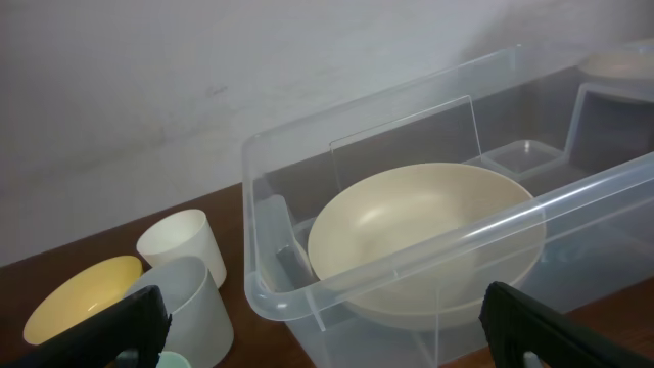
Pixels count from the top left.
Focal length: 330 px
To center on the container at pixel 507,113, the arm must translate right.
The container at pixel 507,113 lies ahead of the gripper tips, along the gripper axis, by thirty-seven centimetres.
